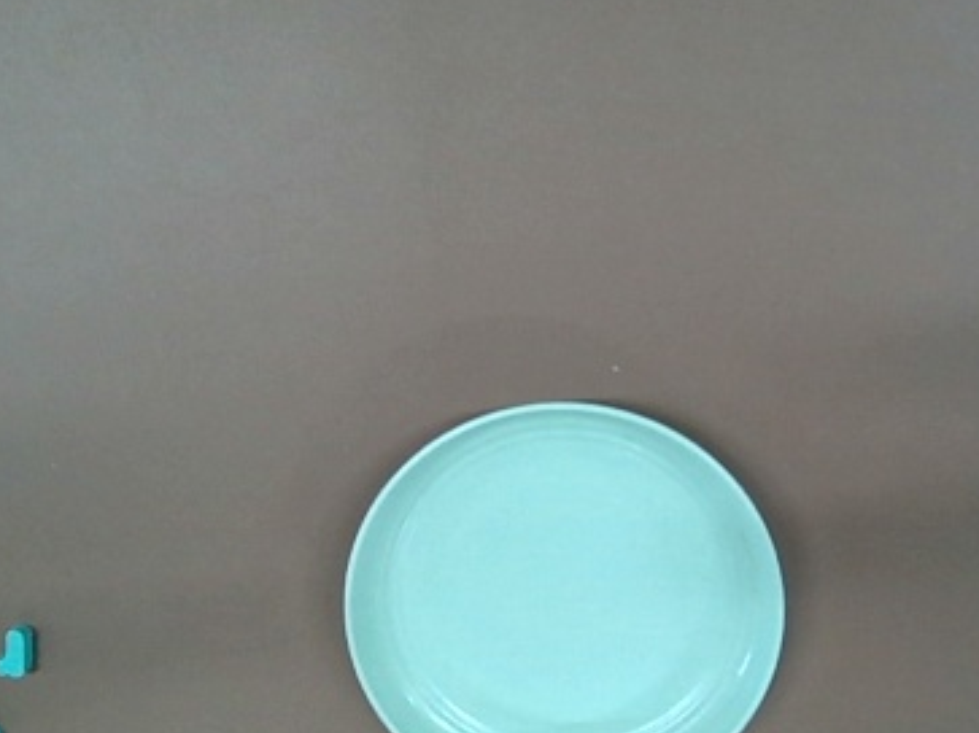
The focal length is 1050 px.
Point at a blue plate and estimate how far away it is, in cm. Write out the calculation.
Location: (562, 588)
Endpoints: (346, 606), (783, 606)
Size in the image = 783 - 346 = 437 px
Actual size ≈ 20.2 cm
Depth = focal length · actual size / size in the image = 1050 · 20.2 / 437 = 48.5 cm
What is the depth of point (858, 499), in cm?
47.9
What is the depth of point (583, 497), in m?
0.480
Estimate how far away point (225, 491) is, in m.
0.488
